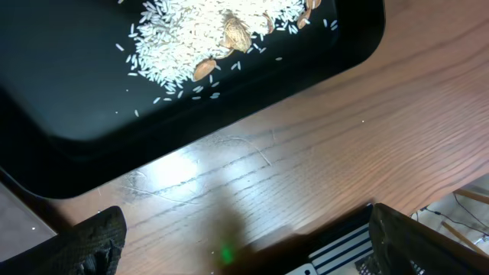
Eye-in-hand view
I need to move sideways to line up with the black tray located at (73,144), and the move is 5.3 inches to the left.
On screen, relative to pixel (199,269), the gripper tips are higher.
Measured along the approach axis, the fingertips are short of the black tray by 4.1 inches.
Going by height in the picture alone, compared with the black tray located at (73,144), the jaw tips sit lower.
